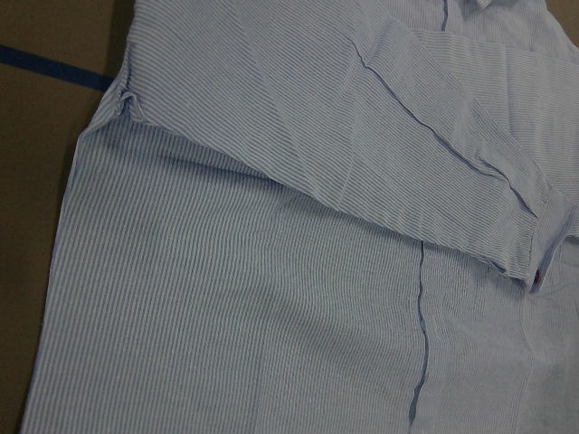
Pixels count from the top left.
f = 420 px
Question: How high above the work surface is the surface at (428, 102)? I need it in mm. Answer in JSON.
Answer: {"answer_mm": 0}

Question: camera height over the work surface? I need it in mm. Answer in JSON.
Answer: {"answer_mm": 261}

